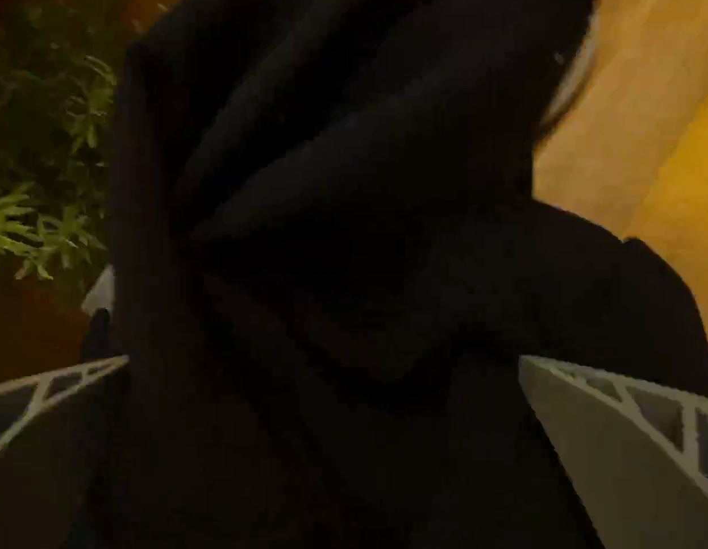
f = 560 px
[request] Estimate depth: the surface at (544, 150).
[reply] It's about 24.6 cm away.
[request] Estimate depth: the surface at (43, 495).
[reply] It's about 7.8 cm away.
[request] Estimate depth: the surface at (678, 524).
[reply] It's about 6.7 cm away.
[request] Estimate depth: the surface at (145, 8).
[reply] It's about 37.3 cm away.
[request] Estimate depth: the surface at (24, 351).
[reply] It's about 43.2 cm away.
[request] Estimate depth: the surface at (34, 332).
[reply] It's about 42.9 cm away.
